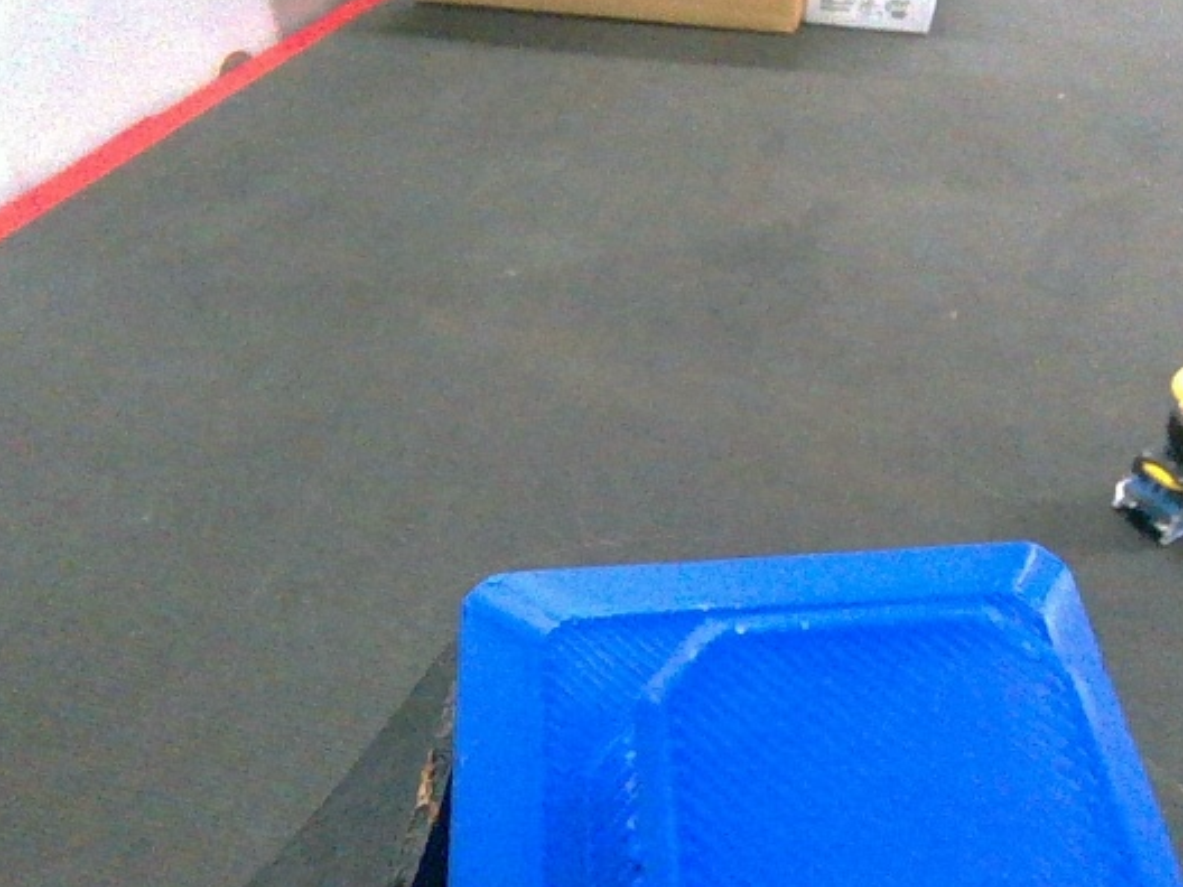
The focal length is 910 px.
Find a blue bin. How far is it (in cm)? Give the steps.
Position in the image: (800, 740)
Edges: (453, 748), (1137, 748)
Span in pixels = 1137 - 453 = 684 px
Physical span: about 4.9 cm
Depth = focal length * physical span / span in pixels = 910 * 4.9 / 684 = 6.5 cm
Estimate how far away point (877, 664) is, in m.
0.064
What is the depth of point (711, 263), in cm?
61.0
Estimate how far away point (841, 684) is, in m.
0.063
